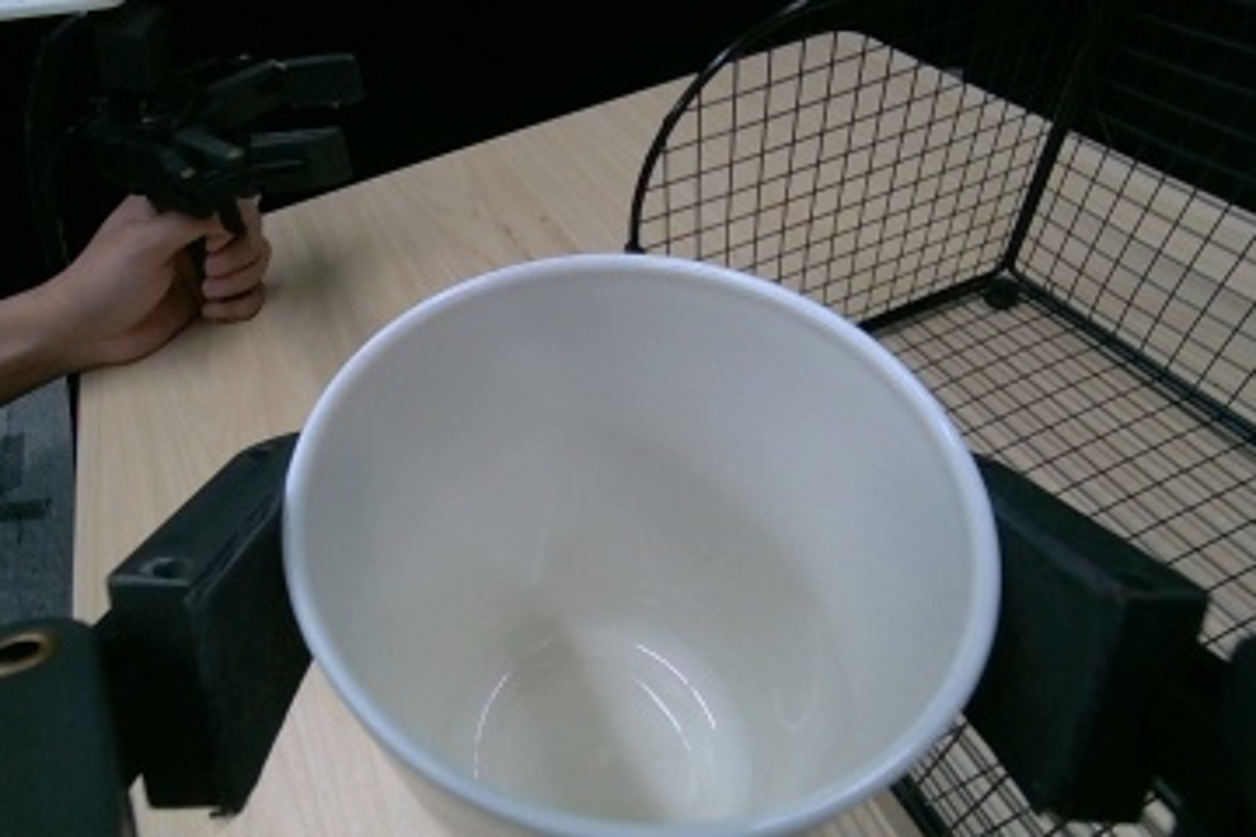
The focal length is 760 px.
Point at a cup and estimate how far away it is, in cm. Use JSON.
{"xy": [640, 559], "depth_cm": 11.8}
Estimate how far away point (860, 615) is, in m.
0.09
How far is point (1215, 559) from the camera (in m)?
0.27
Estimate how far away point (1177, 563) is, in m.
0.27
